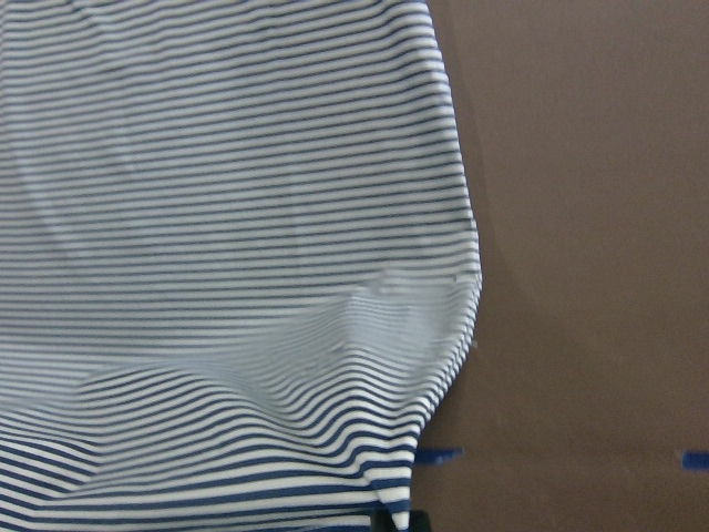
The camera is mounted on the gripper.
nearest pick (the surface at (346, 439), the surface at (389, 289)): the surface at (346, 439)
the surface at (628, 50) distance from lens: 269 mm
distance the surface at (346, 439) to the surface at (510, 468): 139 mm
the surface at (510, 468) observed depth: 288 mm
